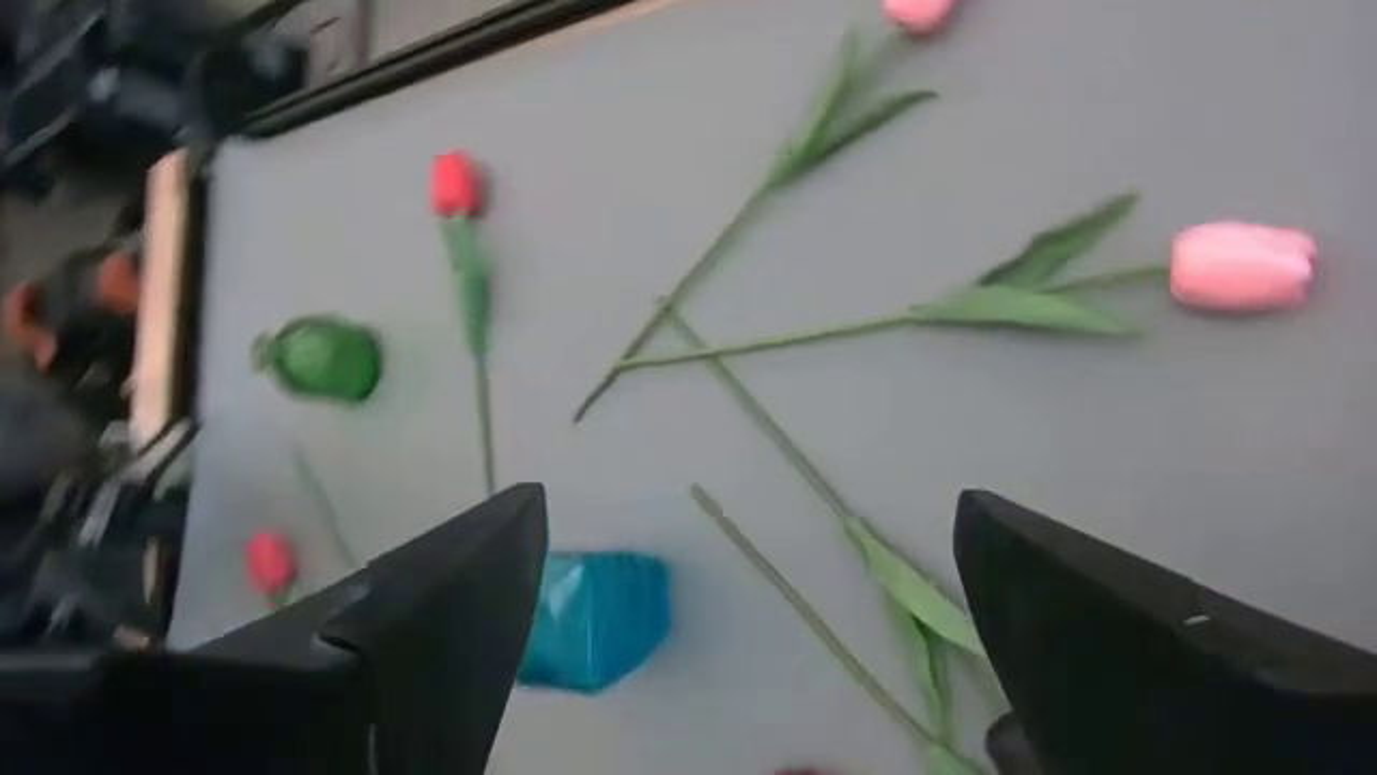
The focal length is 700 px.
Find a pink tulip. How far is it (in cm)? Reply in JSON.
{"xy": [1242, 265], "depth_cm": 27.5}
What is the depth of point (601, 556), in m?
0.349
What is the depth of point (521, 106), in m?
0.505
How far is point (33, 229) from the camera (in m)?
3.009
